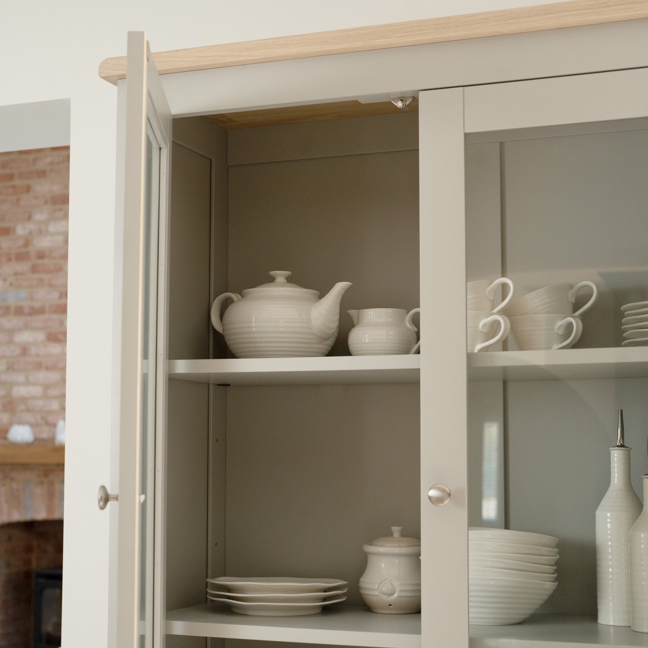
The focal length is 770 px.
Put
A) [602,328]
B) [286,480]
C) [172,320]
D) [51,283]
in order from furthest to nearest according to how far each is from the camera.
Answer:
[51,283] > [286,480] > [172,320] > [602,328]

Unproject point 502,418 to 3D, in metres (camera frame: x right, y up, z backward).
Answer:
(0.26, -0.14, -1.11)

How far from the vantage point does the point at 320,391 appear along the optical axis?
1.58 m

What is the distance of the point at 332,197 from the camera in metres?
1.62

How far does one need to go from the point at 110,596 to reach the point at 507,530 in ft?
1.92

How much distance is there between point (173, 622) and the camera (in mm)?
1217

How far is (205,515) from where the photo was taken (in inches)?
57.1

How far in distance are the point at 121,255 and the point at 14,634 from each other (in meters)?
3.64

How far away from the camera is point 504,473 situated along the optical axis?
110 centimetres

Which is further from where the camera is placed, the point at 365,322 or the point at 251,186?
the point at 251,186

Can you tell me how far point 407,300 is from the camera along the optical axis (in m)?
1.55

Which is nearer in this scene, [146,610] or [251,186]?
[146,610]

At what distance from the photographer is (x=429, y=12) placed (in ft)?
5.11

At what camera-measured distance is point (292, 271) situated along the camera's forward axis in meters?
1.63

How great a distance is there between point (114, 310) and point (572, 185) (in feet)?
2.42

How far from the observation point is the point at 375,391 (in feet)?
5.06

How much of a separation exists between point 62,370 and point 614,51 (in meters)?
3.45

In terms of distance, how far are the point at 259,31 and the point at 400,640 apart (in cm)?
123

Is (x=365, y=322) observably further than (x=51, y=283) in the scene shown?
No

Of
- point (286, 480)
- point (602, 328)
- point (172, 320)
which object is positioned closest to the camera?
point (602, 328)

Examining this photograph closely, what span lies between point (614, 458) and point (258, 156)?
3.18 feet

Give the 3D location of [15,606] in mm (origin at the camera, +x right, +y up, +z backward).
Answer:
(-1639, -1501, -4090)

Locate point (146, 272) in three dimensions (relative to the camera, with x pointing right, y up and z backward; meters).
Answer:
(-0.26, 0.07, -1.11)
